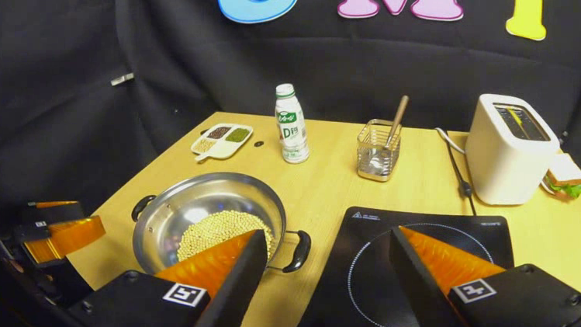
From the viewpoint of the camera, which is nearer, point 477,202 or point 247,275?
point 247,275

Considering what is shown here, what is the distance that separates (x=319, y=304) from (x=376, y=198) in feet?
0.91

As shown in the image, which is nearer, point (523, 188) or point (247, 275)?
point (247, 275)

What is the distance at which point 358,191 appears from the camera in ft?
1.67

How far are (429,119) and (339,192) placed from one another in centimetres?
49.4

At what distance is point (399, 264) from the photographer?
4.75 inches

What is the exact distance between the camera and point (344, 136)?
684mm

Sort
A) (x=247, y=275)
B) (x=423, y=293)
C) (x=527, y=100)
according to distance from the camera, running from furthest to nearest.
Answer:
(x=527, y=100) > (x=247, y=275) > (x=423, y=293)

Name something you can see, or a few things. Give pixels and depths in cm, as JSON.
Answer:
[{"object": "induction cooktop", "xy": [371, 279], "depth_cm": 29.3}]

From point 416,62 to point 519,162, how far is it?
0.50m

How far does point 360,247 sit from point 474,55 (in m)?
0.71

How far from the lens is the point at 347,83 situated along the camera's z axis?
766 millimetres

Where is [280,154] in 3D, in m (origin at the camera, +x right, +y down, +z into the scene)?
(-0.027, -0.028, 0.669)

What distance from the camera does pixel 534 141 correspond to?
26.4 centimetres

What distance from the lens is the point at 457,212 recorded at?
0.39 meters

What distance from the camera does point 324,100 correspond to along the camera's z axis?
2.745 ft

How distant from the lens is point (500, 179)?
0.33 m

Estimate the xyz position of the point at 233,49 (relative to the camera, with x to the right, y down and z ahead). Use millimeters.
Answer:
(-210, -429, 756)
